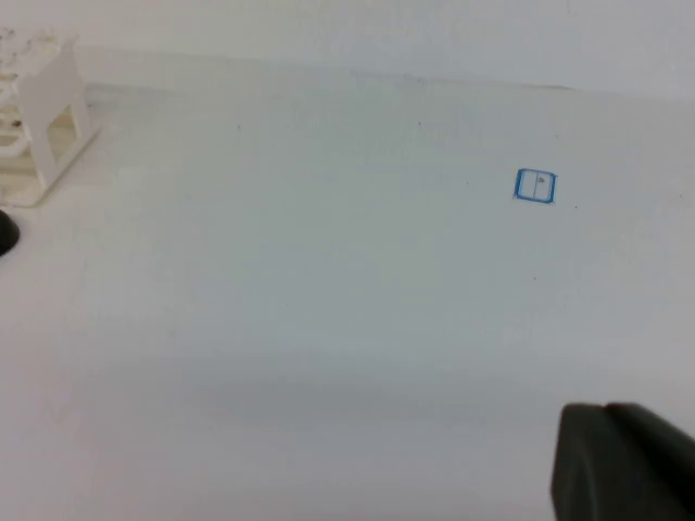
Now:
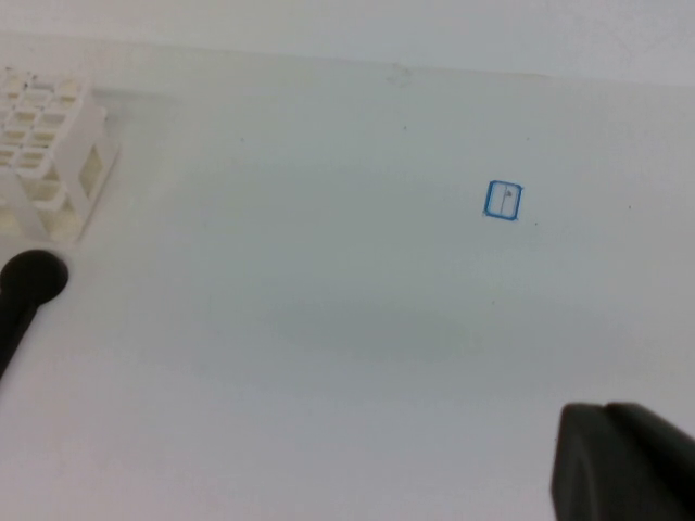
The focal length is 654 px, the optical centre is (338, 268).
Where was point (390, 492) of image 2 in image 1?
[421, 479]
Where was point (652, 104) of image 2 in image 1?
[683, 114]
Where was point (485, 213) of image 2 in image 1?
[516, 196]
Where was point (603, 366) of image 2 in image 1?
[681, 345]
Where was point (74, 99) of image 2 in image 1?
[51, 47]
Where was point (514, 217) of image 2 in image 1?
[549, 200]
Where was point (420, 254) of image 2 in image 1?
[444, 230]
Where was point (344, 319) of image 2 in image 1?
[355, 289]
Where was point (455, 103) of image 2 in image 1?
[472, 106]
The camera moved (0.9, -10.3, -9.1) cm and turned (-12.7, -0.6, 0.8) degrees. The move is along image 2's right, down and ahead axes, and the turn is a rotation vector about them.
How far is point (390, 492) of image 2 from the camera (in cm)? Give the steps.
In image 1: (421, 479)
Lens distortion: small
Corrected for the turn = (421, 479) rotated by (12.7, 0.6, -0.8) degrees = (426, 326)
Parallax in y = 326 - 492 = -166 px
Pixels from centre = 326 - 268 = 58 px
Depth = (focal length * move down - pixels from centre * move ahead) / parallax = (654 * (-10.3) - 58 * (-9.1)) / (-166) = (-6736.2 - (-527.8)) / (-166) = -6208.4 / (-166) = 37.4 cm
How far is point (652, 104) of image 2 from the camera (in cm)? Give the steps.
In image 1: (683, 114)
Lens distortion: small
Corrected for the turn = (683, 114) rotated by (12.7, 0.6, -0.8) degrees = (718, -57)
Parallax in y = -57 - 104 = -161 px
Pixels from centre = -57 - 268 = -325 px
Depth = (focal length * move down - pixels from centre * move ahead) / parallax = (654 * (-10.3) - (-325) * (-9.1)) / (-161) = (-6736.2 - 2957.5) / (-161) = -9693.7 / (-161) = 60.2 cm
